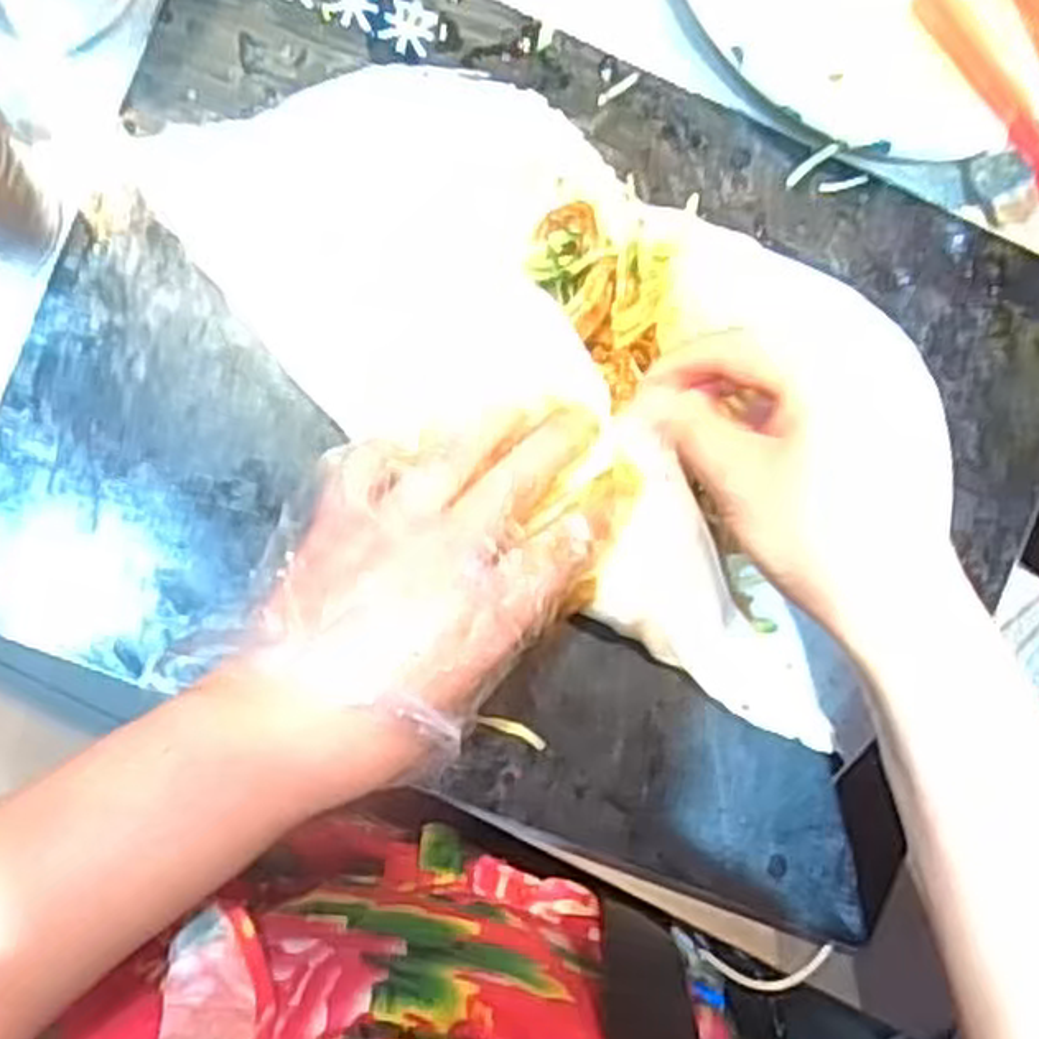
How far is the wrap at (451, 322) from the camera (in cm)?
44.5
